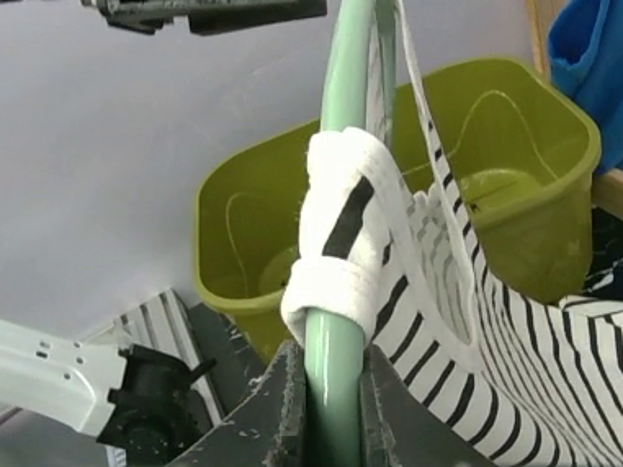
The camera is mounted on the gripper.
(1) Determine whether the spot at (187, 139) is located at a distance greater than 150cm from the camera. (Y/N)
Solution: N
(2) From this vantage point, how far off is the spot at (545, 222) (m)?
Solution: 0.524m
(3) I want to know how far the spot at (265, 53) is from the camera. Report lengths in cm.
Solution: 78.8cm
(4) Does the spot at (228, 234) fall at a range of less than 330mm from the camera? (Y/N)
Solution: N
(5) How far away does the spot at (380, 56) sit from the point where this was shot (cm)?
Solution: 19.4cm
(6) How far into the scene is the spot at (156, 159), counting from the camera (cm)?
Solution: 80.1cm
